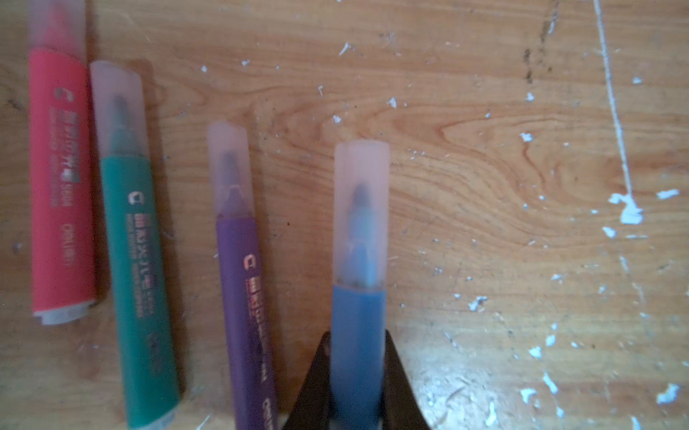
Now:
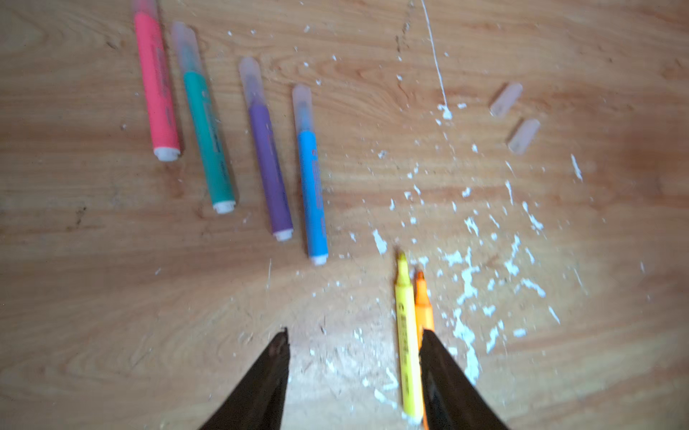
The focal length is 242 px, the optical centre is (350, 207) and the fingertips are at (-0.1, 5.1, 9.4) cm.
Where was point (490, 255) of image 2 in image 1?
out of view
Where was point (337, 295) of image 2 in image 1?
out of view
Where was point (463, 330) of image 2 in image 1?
out of view
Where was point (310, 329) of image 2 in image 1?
out of view
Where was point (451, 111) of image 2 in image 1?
[641, 207]
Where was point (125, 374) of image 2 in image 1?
out of view
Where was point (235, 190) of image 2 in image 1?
[184, 374]
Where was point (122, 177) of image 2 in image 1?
[6, 338]
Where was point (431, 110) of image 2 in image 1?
[594, 205]
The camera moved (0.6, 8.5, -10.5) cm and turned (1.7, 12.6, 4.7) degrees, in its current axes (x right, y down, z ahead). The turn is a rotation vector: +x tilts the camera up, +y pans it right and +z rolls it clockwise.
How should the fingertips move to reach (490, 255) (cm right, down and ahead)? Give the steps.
In image 1: out of view, so can't triangulate
Depth ≈ 23.8 cm
Right of the camera ≈ 13.8 cm
Down from the camera ≈ 4.5 cm
Offset = (right, down, depth) - fingertips = (13.8, 4.5, 23.8) - (-0.1, 5.1, 9.4) = (13.9, -0.6, 14.4) cm
Between the fingers? no
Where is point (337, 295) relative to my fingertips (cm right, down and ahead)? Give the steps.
In image 1: out of view, so can't triangulate
Depth ≈ 19.8 cm
Right of the camera ≈ -1.0 cm
Down from the camera ≈ 6.8 cm
Offset = (right, down, depth) - fingertips = (-1.0, 6.8, 19.8) - (-0.1, 5.1, 9.4) = (-0.9, 1.7, 10.4) cm
Between the fingers? no
